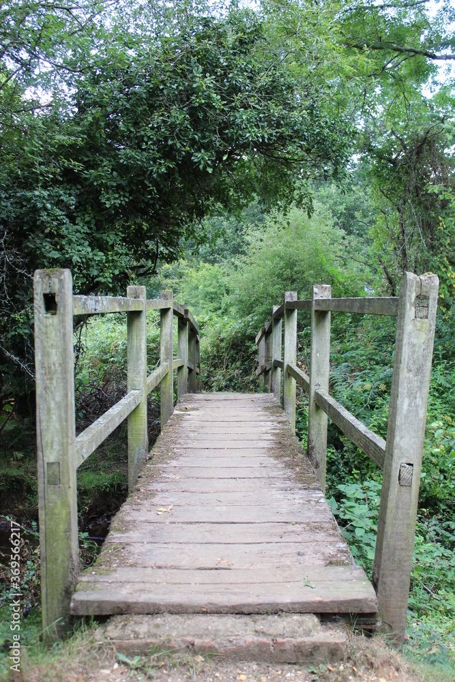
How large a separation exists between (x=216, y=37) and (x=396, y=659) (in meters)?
6.48

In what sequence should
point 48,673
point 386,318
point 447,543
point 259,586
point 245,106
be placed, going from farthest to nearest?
point 386,318
point 245,106
point 447,543
point 259,586
point 48,673

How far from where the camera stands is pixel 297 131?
6332mm

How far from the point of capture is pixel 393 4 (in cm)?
904

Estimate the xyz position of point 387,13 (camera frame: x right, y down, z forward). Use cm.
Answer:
(308, -631, 913)

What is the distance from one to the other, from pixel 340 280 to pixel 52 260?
19.7 ft

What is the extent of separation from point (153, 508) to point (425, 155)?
7581 mm

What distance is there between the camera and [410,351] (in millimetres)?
1770

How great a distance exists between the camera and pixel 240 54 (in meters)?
6.03

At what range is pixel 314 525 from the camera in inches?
92.7

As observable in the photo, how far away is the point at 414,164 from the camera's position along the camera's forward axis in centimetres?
793

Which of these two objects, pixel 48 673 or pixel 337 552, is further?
pixel 337 552

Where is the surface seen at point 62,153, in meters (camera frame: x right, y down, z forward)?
(-1.80, -2.05, 5.17)

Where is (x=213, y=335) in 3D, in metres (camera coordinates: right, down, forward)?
(-0.34, -0.12, 11.14)

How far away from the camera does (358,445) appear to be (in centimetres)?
229

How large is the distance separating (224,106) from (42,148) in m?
2.48

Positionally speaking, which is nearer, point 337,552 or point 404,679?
point 404,679

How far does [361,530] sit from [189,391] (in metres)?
5.56

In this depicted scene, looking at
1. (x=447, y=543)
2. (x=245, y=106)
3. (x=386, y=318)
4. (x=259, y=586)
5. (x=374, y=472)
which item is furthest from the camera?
(x=386, y=318)

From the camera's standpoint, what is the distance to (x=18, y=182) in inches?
194

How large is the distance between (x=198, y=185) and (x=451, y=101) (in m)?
4.69

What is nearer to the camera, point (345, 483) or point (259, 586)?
point (259, 586)

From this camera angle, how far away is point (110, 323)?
40.9 feet
